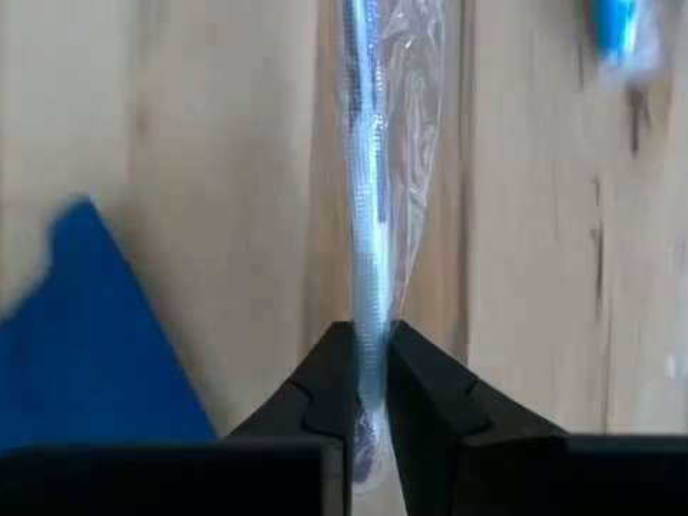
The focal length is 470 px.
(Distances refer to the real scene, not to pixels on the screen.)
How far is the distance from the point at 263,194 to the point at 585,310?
8.3 centimetres

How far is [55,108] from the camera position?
0.387 ft

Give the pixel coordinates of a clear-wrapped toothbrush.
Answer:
(366, 201)

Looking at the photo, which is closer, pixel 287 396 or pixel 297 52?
pixel 287 396

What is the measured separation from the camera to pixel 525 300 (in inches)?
4.46

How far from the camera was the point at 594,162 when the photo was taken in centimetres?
11.1

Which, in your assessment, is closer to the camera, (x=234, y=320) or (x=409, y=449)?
(x=409, y=449)

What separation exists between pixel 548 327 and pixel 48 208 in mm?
131

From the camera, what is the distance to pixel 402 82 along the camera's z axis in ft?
0.367

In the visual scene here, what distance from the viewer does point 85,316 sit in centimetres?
11.2

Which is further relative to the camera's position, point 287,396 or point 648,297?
point 648,297

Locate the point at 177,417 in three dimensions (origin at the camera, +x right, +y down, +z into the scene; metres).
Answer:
(-0.042, 0.040, 0.114)

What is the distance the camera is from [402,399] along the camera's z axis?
80 millimetres

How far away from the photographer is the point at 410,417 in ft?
0.249

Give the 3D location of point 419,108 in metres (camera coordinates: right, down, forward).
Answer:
(0.018, -0.036, 0.112)

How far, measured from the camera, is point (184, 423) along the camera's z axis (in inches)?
4.50

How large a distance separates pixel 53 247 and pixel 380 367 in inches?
3.49

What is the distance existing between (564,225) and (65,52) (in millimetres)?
133
